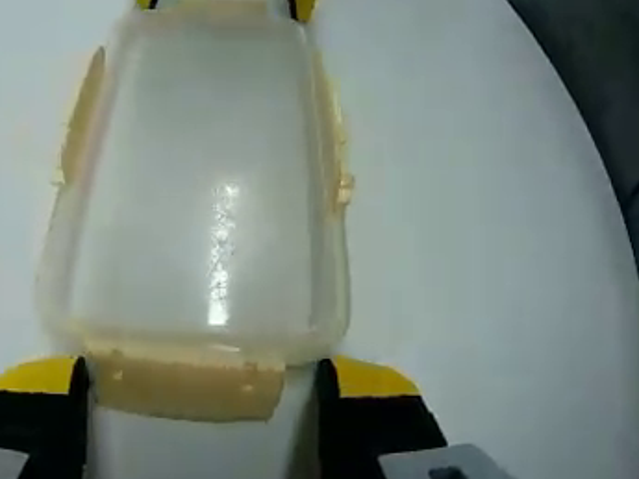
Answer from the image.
the end latch near <184, 381> observed depth (cm) = 10.8
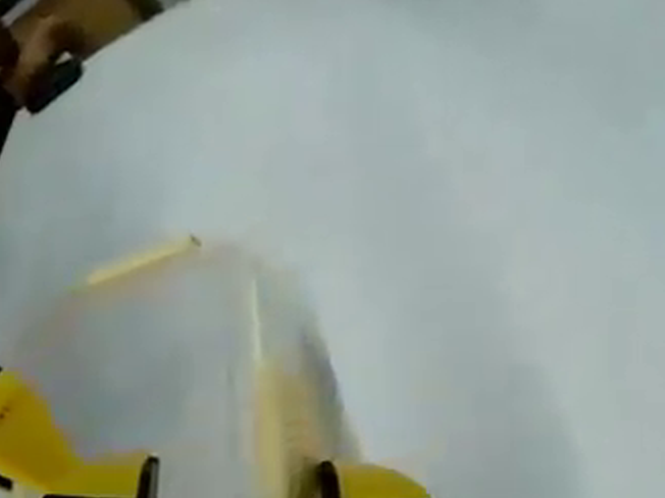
the container near <174, 450> observed depth (cm) = 19.2
